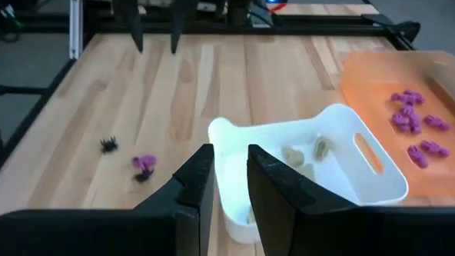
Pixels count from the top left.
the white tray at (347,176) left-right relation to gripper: right
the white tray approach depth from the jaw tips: 19.5 centimetres
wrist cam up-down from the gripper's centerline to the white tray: 14.0 centimetres down
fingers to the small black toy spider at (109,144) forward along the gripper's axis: 25.1 centimetres
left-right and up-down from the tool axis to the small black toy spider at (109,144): 16.9 centimetres left, 12.1 centimetres down
